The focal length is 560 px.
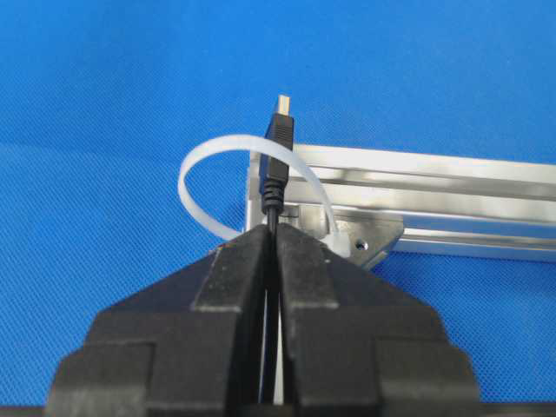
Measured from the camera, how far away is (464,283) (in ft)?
0.728

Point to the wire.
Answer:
(281,169)

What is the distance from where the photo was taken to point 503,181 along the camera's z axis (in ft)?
0.699

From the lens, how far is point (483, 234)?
215mm

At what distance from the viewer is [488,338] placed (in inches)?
8.28

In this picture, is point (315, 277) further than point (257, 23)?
No

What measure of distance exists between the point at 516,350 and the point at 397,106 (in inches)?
4.87

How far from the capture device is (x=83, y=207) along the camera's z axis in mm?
225

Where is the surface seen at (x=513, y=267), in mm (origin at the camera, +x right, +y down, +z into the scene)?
(97, 20, 228)

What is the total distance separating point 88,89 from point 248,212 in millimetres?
114

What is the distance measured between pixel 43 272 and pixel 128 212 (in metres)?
0.039

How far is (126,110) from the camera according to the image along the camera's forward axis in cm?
25.4

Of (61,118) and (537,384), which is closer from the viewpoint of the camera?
(537,384)

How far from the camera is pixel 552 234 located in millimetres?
209

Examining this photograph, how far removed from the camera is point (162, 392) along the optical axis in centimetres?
7.8

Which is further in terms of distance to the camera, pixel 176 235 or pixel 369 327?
pixel 176 235

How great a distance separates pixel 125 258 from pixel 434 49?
19.2 centimetres

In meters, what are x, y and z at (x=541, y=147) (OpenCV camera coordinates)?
(0.125, -0.032, 0.264)
